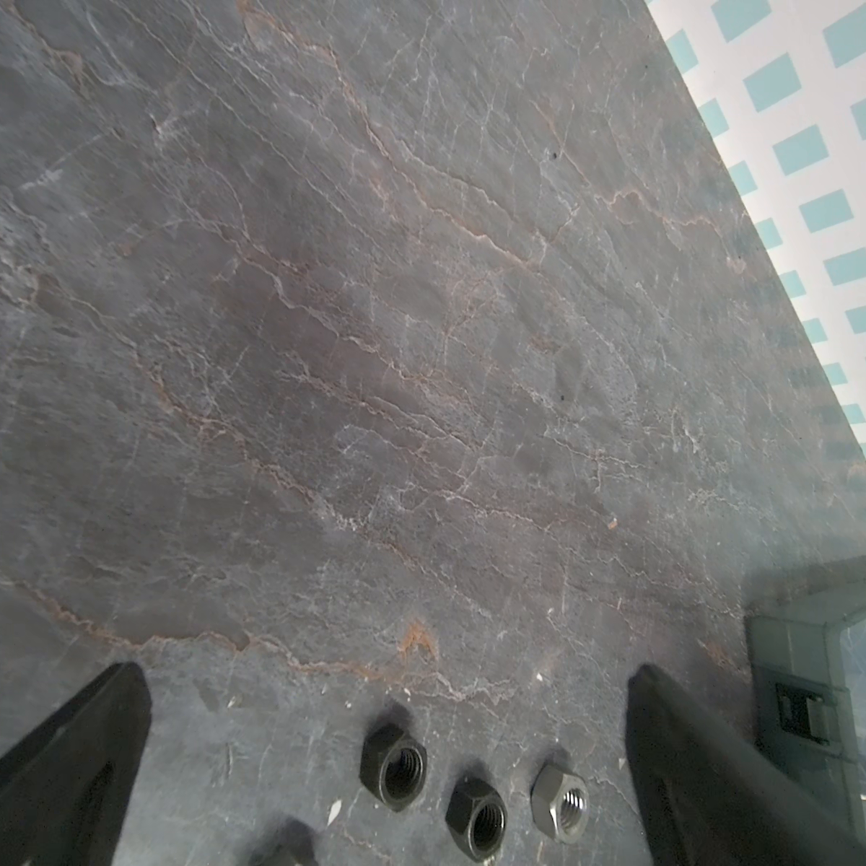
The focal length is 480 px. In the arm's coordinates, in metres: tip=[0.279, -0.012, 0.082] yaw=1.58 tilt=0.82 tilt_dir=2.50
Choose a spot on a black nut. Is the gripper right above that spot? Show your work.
Black nut: at (393, 755)
Spot straight below the gripper: (247, 621)
Offset right in the picture ≈ 0.049 m
Offset up in the picture ≈ -0.045 m
Picture right, in the arm's axes = (cos(yaw), sin(yaw)) = (cos(1.58), sin(1.58)) = (-0.009, 1.000)
Picture up, in the arm's axes = (-sin(yaw), cos(yaw)) = (-1.000, -0.009)
Move = offset right × picture right + offset up × picture up = 0.049 × (-0.009, 1.000) + (-0.045) × (-1.000, -0.009) = (0.045, 0.049) m
Goal = tip + move = (0.279, -0.012) + (0.045, 0.049) = (0.324, 0.037) m
Length of the move = √(0.045² + 0.049²) = 0.067 m
Lined up (within 0.02 m)? 0.067 ≥ 0.02, so no
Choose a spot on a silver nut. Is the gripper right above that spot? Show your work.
Silver nut: at (561, 792)
Spot straight below the gripper: (247, 621)
Offset right in the picture ≈ 0.136 m
Offset up in the picture ≈ -0.081 m
Picture right, in the arm's axes = (cos(yaw), sin(yaw)) = (cos(1.58), sin(1.58)) = (-0.009, 1.000)
Picture up, in the arm's axes = (-sin(yaw), cos(yaw)) = (-1.000, -0.009)
Move = offset right × picture right + offset up × picture up = 0.136 × (-0.009, 1.000) + (-0.081) × (-1.000, -0.009) = (0.080, 0.137) m
Goal = tip + move = (0.279, -0.012) + (0.080, 0.137) = (0.359, 0.125) m
Length of the move = √(0.080² + 0.137²) = 0.159 m
Lined up (within 0.02 m)? 0.159 ≥ 0.02, so no
